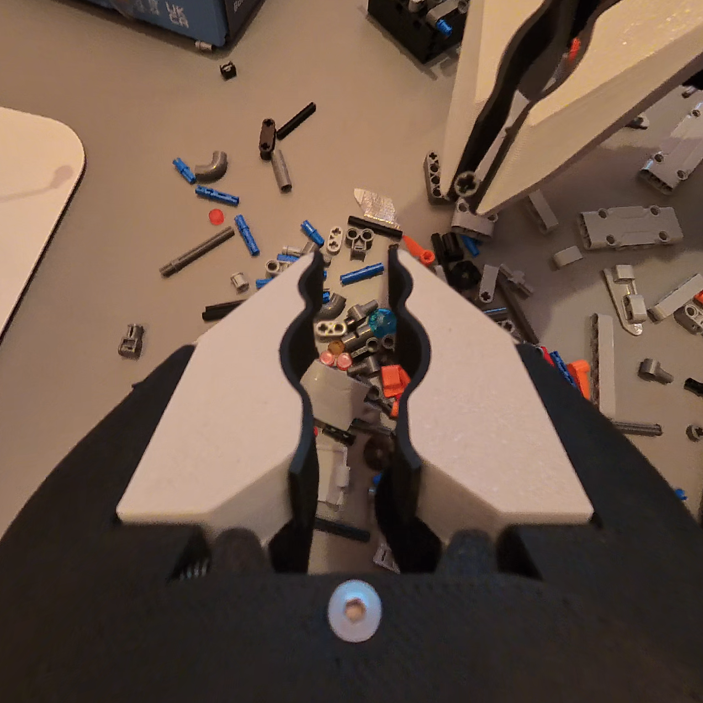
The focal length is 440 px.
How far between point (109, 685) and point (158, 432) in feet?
0.118

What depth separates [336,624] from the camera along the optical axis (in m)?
0.054

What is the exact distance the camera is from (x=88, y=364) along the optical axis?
22.0 centimetres

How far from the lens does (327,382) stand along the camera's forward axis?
0.207 m

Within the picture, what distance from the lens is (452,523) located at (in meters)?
0.072

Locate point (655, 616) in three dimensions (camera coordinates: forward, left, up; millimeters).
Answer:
(55, -36, -30)

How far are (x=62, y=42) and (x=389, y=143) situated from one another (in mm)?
211

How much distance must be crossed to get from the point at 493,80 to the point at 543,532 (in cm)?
10.1

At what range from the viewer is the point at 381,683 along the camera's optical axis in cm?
4.8

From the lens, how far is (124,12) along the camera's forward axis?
0.838 ft

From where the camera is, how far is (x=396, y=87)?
26.4 cm

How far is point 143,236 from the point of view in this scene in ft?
0.768

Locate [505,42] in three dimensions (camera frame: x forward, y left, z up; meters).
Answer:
(0.102, -0.038, 0.078)

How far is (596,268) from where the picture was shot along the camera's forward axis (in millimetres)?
246

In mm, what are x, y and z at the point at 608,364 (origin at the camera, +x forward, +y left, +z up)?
(227, -132, -4)
